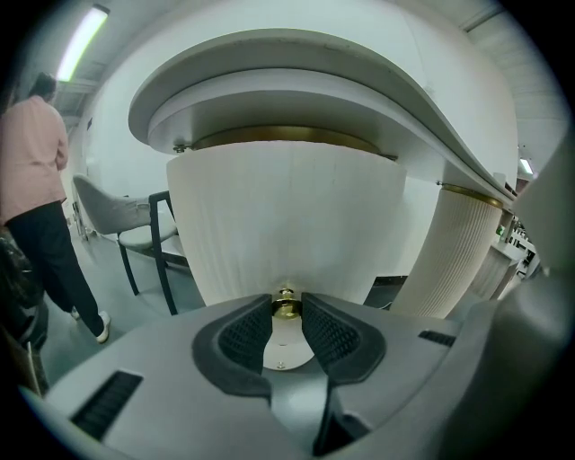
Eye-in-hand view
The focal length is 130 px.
[request] Roughly how far is the small brass knob at (286, 305) from the point at (167, 284) in the actual scene?
[reply] 32.2 inches
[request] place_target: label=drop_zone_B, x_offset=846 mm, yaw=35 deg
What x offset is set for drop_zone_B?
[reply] 846 mm
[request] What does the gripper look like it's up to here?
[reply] It seems to be grasping a small round metal knob on the white furniture, probably to pull it.
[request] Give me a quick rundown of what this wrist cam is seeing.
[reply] It's a fisheye view of an indoor room, with a white curved piece of furniture with gold trim and a rounded top filling the middle. The gripper's dark jaws are at the bottom, around a small brass-colored knob. A person in a pink top and dark pants stands on the left near a grey chair.
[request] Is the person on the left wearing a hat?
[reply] No, their head is bare.
